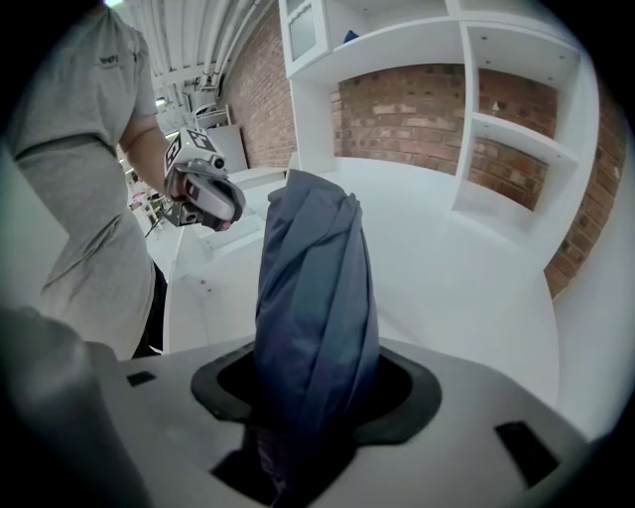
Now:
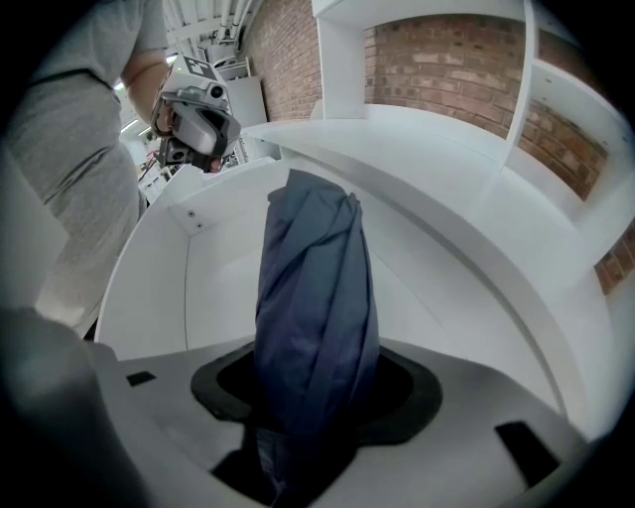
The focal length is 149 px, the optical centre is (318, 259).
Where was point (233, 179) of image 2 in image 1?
[239, 250]
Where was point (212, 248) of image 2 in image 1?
[227, 310]
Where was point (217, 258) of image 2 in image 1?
[234, 319]
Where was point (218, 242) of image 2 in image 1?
[231, 305]
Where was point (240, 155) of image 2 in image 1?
hidden
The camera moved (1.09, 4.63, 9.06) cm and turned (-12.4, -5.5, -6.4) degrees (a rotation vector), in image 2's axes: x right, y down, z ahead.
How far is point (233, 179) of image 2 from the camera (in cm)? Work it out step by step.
Same point in image 1: (239, 250)
Lens distortion: too large to triangulate
Estimated depth ≈ 25.2 cm
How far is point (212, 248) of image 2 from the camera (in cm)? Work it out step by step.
Same point in image 1: (227, 310)
Lens distortion: too large to triangulate
Estimated depth ≈ 24.2 cm
